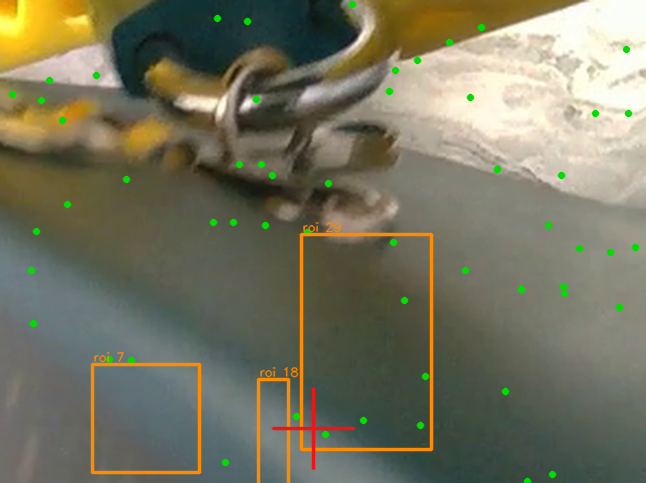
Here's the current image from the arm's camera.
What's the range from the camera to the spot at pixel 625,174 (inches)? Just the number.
4.8
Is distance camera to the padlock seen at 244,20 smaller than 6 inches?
yes
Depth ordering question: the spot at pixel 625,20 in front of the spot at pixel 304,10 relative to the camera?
no
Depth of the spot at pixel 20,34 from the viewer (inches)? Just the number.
4.7
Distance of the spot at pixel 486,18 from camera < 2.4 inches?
no
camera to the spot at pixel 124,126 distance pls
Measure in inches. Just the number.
3.0
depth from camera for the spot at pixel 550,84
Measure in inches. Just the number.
5.2
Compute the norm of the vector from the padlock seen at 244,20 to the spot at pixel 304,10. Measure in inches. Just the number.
0.2
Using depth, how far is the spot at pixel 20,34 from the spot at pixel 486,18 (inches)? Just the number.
2.6
